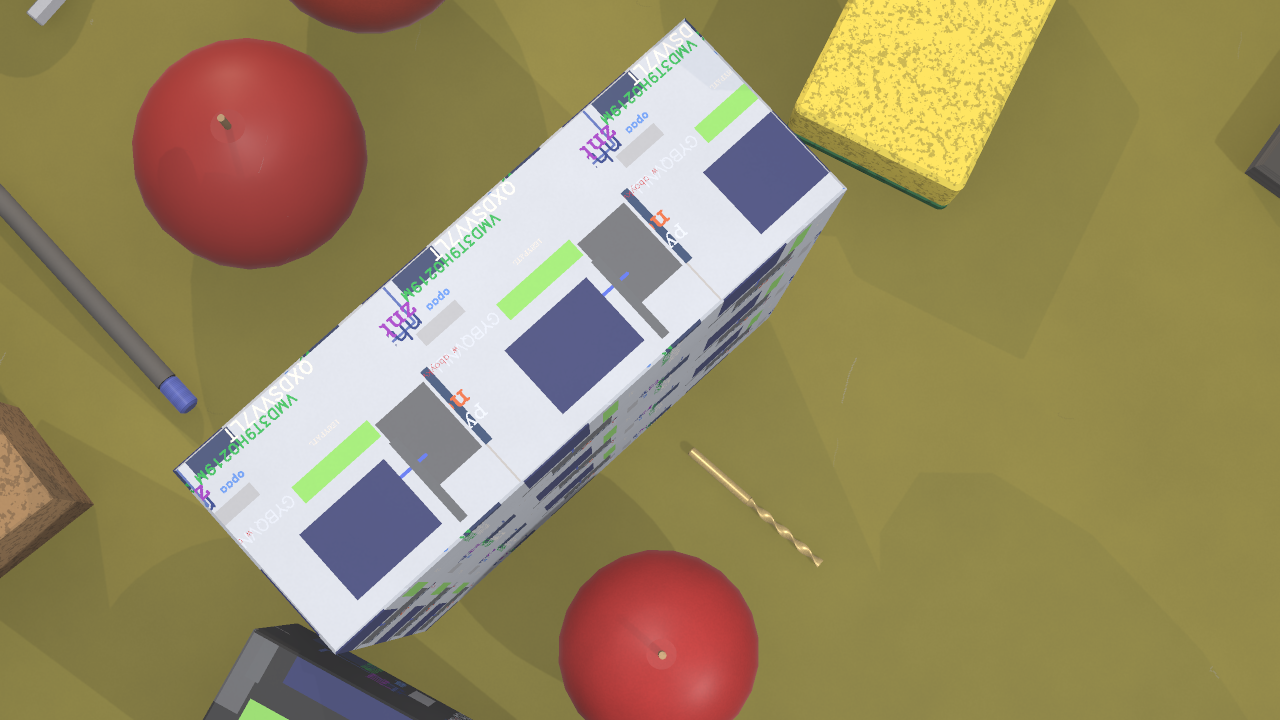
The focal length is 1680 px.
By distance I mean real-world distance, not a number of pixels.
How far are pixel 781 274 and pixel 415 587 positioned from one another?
0.487 feet

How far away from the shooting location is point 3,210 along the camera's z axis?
24.62 inches

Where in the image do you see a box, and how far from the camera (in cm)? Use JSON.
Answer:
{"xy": [519, 349], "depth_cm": 41.9}

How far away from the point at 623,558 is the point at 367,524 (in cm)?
18.1

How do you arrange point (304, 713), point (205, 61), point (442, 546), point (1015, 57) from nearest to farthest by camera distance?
point (442, 546) → point (304, 713) → point (205, 61) → point (1015, 57)

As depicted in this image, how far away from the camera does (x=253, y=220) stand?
1.869 ft

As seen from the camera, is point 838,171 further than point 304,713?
Yes

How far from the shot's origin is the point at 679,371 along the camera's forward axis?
0.508 metres

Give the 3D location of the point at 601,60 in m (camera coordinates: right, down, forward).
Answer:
(-0.015, -0.115, 0.646)

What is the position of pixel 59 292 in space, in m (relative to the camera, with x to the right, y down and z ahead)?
(-0.218, -0.025, 0.630)

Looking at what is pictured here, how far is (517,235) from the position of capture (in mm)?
423

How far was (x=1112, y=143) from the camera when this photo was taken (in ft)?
2.117

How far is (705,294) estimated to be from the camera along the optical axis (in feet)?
1.384

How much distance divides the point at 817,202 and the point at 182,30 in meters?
0.322

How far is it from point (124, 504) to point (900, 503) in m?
0.287

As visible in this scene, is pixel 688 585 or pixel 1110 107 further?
pixel 1110 107

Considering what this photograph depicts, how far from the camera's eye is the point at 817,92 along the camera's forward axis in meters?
0.611

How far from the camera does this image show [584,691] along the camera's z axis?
1.847 ft
